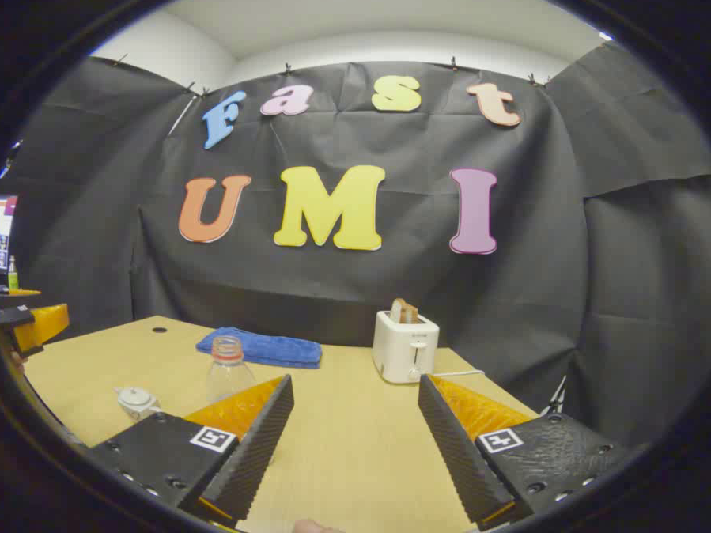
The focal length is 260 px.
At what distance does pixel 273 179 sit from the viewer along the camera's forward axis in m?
0.802

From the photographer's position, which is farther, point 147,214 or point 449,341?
point 147,214

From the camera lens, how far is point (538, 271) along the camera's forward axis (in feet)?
1.940

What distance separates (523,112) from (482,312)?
32.21 inches

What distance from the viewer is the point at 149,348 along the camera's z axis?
503mm

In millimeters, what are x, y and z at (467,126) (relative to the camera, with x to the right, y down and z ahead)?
(376, -540, 678)

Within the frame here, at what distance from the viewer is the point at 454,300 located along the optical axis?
2.276 feet

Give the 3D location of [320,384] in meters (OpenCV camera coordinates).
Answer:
(-0.078, 0.297, 0.506)

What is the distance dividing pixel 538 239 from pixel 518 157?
0.299 m

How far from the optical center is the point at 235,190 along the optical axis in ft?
2.694

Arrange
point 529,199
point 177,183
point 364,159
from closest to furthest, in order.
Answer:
1. point 529,199
2. point 364,159
3. point 177,183

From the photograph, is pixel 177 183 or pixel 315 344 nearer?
pixel 315 344

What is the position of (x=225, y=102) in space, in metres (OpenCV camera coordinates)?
(-0.665, -0.940, 0.902)

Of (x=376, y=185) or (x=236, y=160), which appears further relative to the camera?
(x=236, y=160)

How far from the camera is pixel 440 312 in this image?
0.707 meters

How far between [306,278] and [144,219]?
847 millimetres

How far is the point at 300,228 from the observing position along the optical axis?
0.770 metres

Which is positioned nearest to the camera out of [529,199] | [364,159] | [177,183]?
[529,199]

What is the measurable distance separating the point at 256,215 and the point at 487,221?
719 millimetres

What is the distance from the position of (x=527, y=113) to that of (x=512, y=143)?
203mm

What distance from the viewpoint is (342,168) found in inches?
29.84

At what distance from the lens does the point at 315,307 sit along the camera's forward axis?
75.5 centimetres

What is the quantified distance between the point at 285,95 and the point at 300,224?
722 mm
